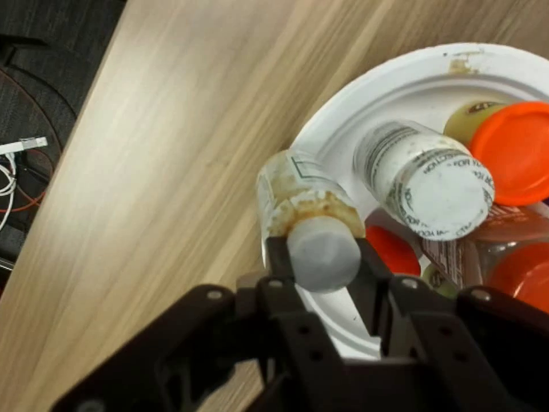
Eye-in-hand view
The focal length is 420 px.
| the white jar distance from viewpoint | 7.0 inches. |
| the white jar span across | 1.7 inches. |
